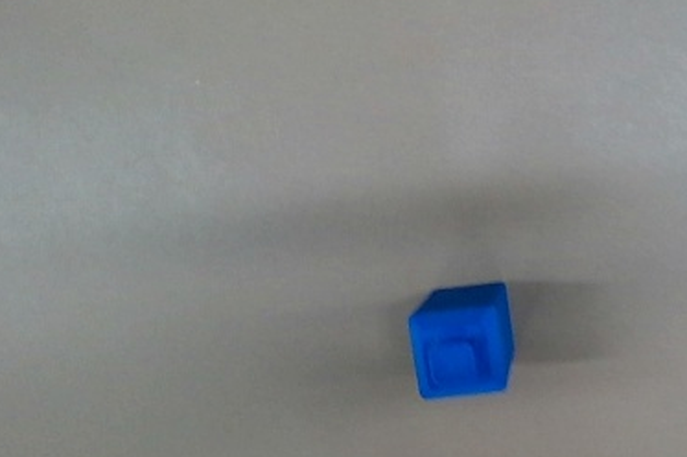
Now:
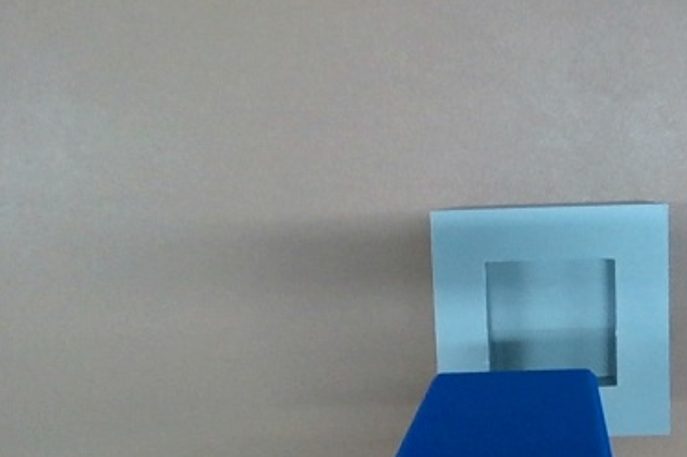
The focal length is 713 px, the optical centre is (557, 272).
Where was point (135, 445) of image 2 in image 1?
[666, 405]
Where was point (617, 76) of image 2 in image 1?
out of view
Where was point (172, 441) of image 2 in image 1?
out of view
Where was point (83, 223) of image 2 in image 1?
[623, 224]
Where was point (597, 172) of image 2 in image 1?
out of view
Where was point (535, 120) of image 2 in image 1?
out of view
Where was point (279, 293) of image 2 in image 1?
out of view
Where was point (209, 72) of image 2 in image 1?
out of view
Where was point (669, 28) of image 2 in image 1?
out of view
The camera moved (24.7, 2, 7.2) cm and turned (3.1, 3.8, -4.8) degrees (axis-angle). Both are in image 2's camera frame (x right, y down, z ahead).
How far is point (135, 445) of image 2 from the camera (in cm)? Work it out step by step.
Match in image 1: (666, 405)
Lens distortion: small
Without the rotation = (666, 405) rotated by (-3.1, -3.8, 4.8) degrees = (606, 451)
Disparity in x = 606 − 135 = 471 px
Pixels from centre = 606 − 557 = 49 px
Depth = (focal length × move right − pixels from centre × move ahead) ÷ disparity = (713 × 24.7 − 49 × 7.2) ÷ 471 = (17611.1 − 352.8) ÷ 471 = 17258.3 ÷ 471 = 36.6 cm
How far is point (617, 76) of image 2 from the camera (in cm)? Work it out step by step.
Match in image 1: out of view, so can't triangulate
Estimated depth ≈ 33.9 cm
